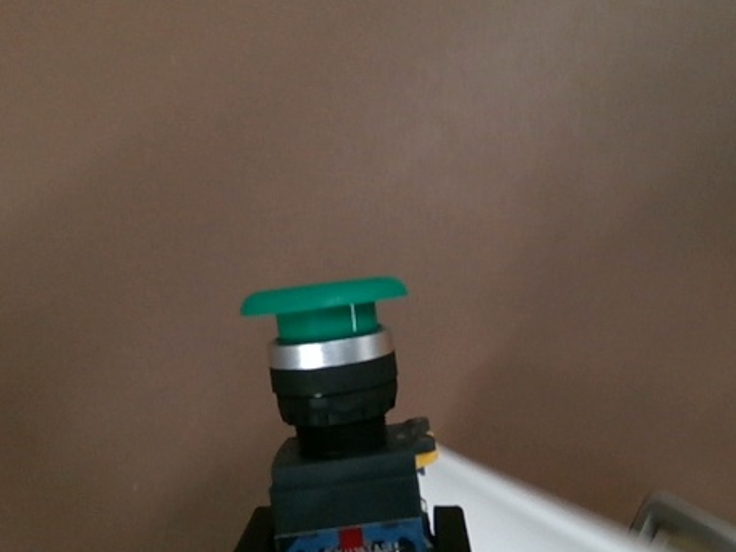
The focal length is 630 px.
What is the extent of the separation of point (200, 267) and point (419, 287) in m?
0.124

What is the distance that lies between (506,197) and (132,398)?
0.792ft

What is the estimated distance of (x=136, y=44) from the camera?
362 millimetres

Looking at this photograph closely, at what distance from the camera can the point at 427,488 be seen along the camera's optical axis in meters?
0.270

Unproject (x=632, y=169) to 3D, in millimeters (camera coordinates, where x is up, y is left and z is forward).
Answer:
(62, -154, 358)

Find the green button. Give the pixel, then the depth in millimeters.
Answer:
(334,456), 134 millimeters

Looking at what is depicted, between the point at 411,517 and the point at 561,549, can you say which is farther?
the point at 561,549

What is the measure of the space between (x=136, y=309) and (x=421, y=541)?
0.270 metres

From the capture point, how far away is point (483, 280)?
356mm

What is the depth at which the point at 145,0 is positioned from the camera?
1.190ft

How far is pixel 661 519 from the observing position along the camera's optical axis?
0.331 metres

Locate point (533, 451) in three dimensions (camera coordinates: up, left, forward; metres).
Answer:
(-0.102, -0.097, 0.353)

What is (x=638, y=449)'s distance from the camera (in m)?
0.352

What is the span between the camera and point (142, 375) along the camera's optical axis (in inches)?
13.99

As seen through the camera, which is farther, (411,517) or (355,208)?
(355,208)

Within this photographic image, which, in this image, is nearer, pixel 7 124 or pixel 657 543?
pixel 657 543

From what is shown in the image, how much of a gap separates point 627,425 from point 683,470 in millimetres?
44

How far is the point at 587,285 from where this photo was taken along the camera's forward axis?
1.167ft
